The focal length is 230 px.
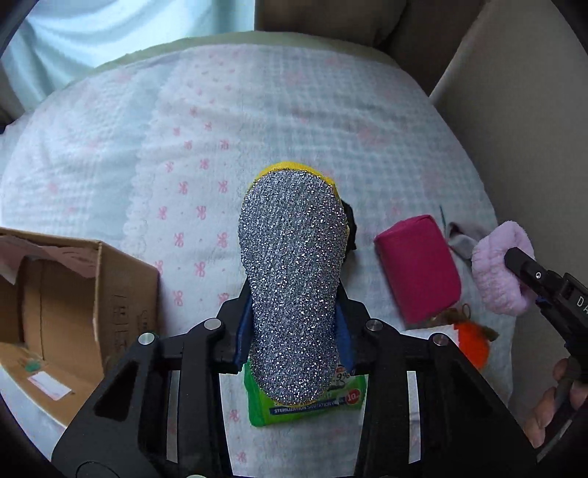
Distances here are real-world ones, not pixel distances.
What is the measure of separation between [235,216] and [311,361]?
0.581ft

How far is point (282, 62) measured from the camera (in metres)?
0.34

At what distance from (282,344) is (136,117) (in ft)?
1.24

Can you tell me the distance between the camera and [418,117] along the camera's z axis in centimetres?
33.0

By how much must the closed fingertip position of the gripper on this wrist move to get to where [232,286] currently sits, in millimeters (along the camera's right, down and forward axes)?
(-60, 23, 76)

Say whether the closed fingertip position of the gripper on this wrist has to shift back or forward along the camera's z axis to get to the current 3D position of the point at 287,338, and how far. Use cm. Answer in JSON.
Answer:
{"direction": "back", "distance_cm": 4.7}

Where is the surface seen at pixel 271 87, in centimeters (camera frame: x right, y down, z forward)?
(-3.7, -21.7, 30.7)

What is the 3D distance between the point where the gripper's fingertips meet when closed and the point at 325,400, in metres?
0.13

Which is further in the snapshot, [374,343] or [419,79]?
[419,79]

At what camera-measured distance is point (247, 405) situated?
164mm

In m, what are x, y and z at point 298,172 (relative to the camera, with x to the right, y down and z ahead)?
(0.002, -0.022, 0.091)

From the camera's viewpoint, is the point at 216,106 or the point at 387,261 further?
the point at 216,106

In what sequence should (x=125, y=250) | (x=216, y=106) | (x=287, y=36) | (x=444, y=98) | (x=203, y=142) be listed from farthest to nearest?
(x=444, y=98), (x=287, y=36), (x=216, y=106), (x=203, y=142), (x=125, y=250)

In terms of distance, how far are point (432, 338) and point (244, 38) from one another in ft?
1.93

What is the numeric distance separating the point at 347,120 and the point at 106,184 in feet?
1.16

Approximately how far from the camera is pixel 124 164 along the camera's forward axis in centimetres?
23.7

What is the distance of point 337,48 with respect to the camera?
39.9 centimetres

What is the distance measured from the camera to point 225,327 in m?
0.08

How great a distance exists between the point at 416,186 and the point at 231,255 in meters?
0.25

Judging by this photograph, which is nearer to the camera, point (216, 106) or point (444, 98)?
point (216, 106)

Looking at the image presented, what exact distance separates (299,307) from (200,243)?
0.543 ft

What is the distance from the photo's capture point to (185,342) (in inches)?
2.56

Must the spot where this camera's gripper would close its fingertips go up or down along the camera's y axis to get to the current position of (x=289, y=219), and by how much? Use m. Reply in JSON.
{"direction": "up", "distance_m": 0.037}

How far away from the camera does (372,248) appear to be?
234 mm

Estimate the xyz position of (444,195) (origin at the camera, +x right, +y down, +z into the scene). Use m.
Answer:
(0.216, -0.045, 0.274)

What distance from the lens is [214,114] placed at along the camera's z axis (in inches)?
10.89

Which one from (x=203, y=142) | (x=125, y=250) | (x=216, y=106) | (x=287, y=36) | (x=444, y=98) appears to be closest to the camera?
(x=125, y=250)
